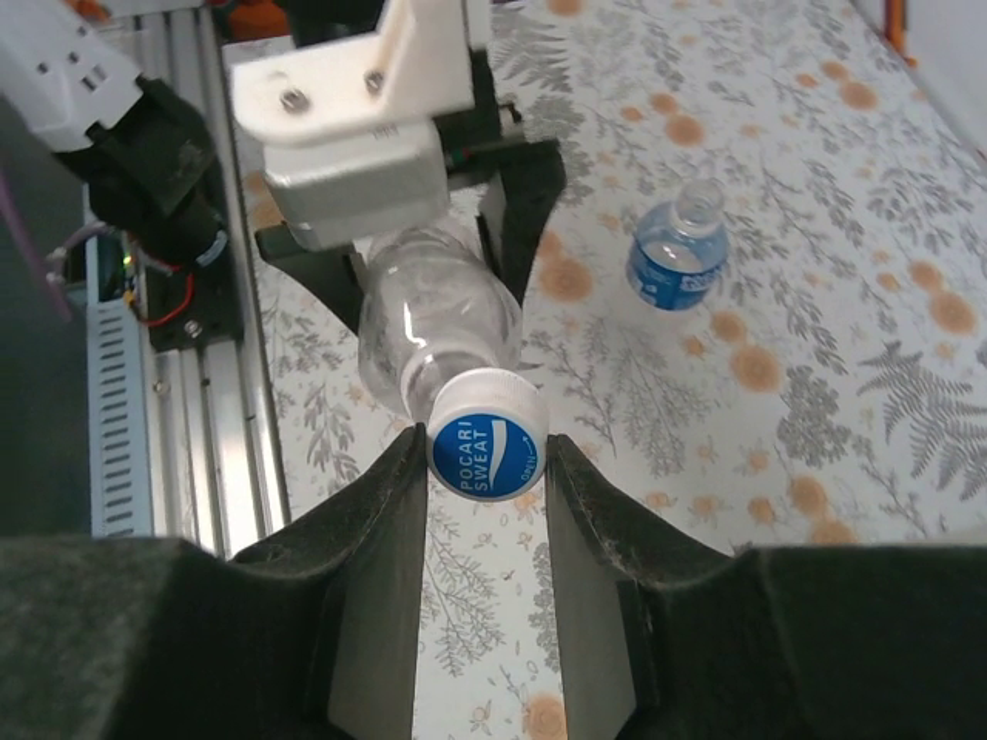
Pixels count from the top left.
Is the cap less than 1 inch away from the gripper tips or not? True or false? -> true
